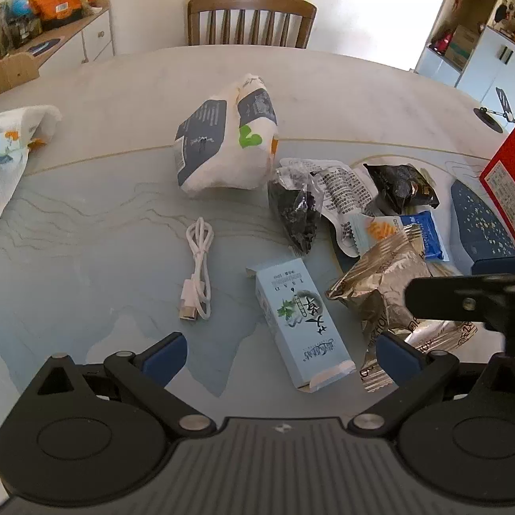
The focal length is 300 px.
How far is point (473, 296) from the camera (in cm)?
9.4
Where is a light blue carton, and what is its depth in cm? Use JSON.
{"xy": [317, 358], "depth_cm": 15.2}
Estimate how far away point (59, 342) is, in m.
0.156
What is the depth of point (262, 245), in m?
0.220
